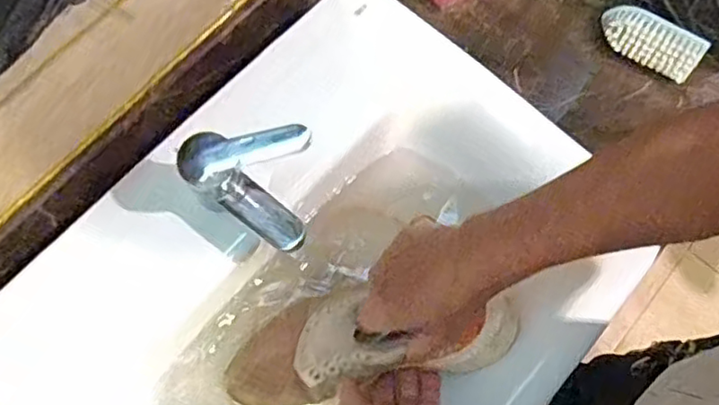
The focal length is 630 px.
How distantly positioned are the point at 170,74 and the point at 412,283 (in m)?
0.363

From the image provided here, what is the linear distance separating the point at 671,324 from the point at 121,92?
4.146ft

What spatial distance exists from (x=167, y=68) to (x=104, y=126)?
0.278 ft

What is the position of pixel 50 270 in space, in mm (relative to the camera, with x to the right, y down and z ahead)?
(-294, 67, 655)

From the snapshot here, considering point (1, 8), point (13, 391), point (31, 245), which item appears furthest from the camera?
point (31, 245)

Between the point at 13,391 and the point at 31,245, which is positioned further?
the point at 31,245

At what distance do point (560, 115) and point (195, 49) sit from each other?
437mm

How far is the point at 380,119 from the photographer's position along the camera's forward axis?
0.689 meters

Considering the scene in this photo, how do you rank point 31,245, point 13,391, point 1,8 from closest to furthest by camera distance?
1. point 1,8
2. point 13,391
3. point 31,245

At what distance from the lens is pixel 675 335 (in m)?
1.377

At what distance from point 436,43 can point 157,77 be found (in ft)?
0.955

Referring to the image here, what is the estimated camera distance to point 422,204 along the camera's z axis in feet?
2.416

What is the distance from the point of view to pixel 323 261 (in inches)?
26.99

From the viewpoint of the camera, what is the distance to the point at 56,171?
2.178ft

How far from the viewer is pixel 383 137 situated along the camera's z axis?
0.693m

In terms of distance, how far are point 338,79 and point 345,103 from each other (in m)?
0.027

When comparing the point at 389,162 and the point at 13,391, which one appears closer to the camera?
the point at 13,391

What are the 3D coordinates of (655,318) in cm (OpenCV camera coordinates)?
(69.9, 27.2, 139.2)

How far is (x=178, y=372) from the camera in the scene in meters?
0.657

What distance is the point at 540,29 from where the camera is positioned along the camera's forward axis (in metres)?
0.798

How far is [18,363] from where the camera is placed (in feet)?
2.084

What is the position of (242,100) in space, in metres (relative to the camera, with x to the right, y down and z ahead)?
(-0.118, -0.107, 0.690)

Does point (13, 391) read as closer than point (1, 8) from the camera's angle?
No
